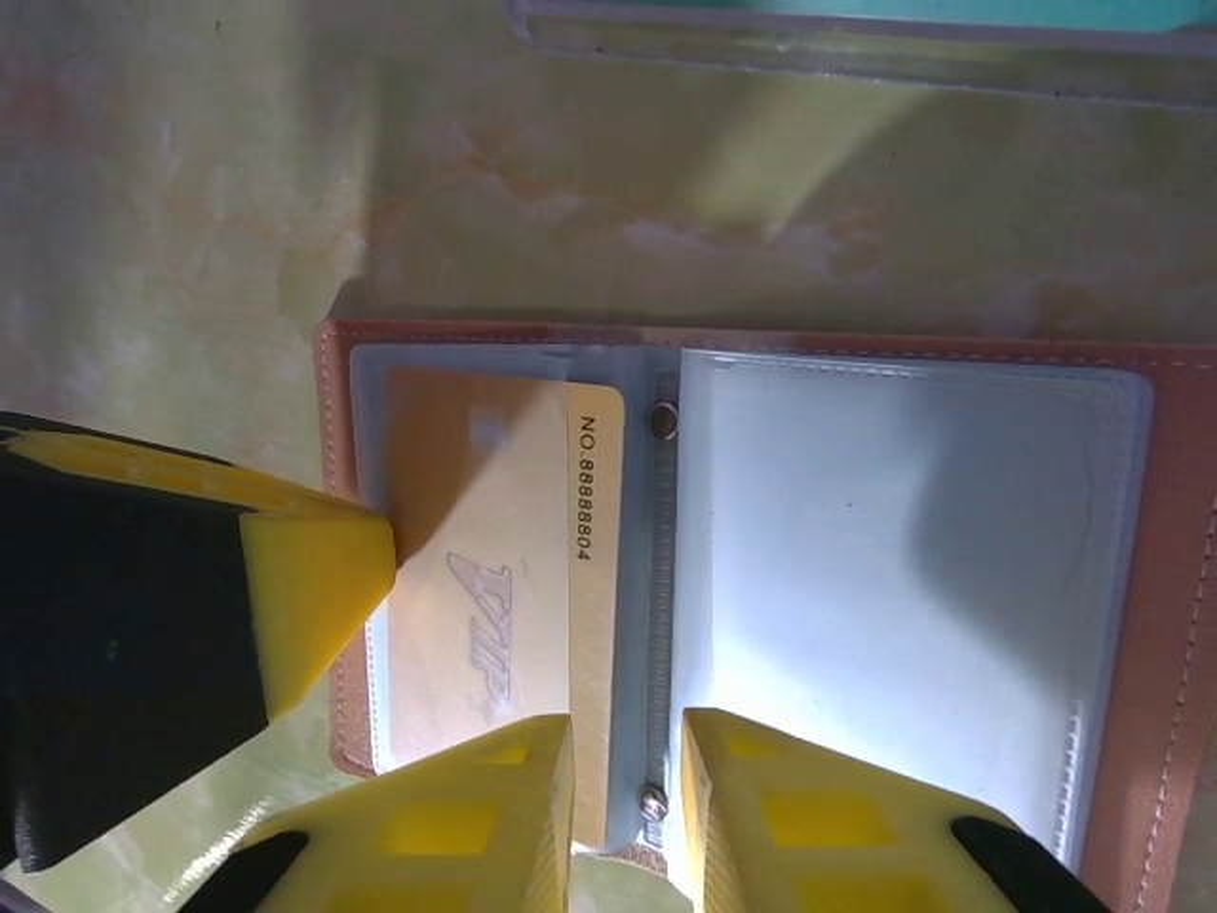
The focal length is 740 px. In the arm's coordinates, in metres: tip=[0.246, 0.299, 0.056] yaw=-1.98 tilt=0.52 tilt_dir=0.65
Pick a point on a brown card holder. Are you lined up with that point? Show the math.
Brown card holder: pixel (1176, 628)
Going straight down, the gripper lands at: (730, 626)
Offset right in the image ≈ 0.064 m
Offset up in the image ≈ 0.009 m
Image right, in the arm's axes = (cos(yaw), sin(yaw)) = (cos(-1.98), sin(-1.98)) = (-0.398, -0.917)
Image up, in the arm's axes = (-sin(yaw), cos(yaw)) = (0.917, -0.398)
Move = offset right × image right + offset up × image up = 0.064 × (-0.398, -0.917) + 0.009 × (0.917, -0.398) = (-0.017, -0.062) m
Target = tip + move = (0.246, 0.299) + (-0.017, -0.062) = (0.229, 0.237) m
Distance to move = √((-0.017)² + (-0.062)²) = 0.064 m
Lined up (within 0.02 m)? 0.064 ≥ 0.02, so no
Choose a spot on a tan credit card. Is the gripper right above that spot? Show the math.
Tan credit card: pixel (487, 495)
Going straight down, the gripper lands at: (730, 626)
Offset right in the image ≈ -0.042 m
Offset up in the image ≈ 0.022 m
Image right, in the arm's axes = (cos(yaw), sin(yaw)) = (cos(-1.98), sin(-1.98)) = (-0.398, -0.917)
Image up, in the arm's axes = (-sin(yaw), cos(yaw)) = (0.917, -0.398)
Move = offset right × image right + offset up × image up = -0.042 × (-0.398, -0.917) + 0.022 × (0.917, -0.398) = (0.037, 0.030) m
Target = tip + move = (0.246, 0.299) + (0.037, 0.030) = (0.283, 0.329) m
Distance to move = √(0.037² + 0.030²) = 0.048 m
Lined up (within 0.02 m)? 0.048 ≥ 0.02, so no
